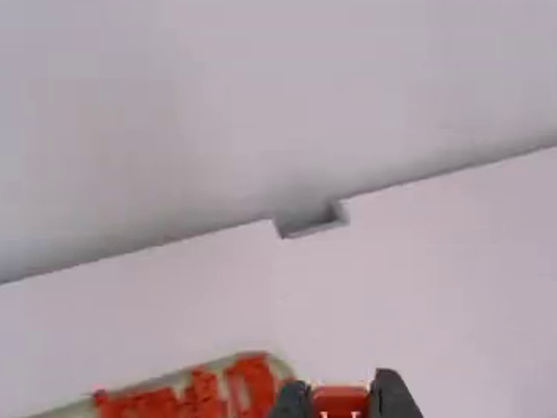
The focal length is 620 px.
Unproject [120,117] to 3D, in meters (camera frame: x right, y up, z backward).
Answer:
(-0.118, 0.069, -0.472)

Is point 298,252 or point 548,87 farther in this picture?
point 548,87

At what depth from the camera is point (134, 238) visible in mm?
548

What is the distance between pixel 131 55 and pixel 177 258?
6.77 inches

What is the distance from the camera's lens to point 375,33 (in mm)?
495

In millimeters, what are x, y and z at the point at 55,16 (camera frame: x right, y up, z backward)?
(-144, 126, -410)

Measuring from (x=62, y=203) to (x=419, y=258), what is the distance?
294 millimetres

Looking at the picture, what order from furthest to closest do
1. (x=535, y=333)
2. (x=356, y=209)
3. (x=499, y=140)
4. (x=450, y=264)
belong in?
(x=499, y=140) → (x=356, y=209) → (x=450, y=264) → (x=535, y=333)

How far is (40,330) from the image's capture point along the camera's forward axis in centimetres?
47.4

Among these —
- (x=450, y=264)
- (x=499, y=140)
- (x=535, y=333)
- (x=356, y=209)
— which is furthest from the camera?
(x=499, y=140)

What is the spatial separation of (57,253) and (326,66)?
27.3cm

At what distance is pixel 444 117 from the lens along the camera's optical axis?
579 millimetres

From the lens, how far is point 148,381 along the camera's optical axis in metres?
0.43

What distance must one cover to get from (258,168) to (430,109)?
172 millimetres

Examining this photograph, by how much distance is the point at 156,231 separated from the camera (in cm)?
55.2

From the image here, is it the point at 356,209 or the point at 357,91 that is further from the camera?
the point at 356,209

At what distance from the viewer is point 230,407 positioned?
0.41 meters

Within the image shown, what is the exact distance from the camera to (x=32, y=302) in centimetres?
49.3

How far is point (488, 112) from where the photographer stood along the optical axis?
594mm

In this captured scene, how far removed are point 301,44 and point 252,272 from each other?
189 millimetres

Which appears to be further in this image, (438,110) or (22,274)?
(438,110)

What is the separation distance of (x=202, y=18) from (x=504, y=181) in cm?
33.4

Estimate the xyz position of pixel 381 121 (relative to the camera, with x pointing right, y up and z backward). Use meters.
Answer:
(0.095, 0.080, -0.558)
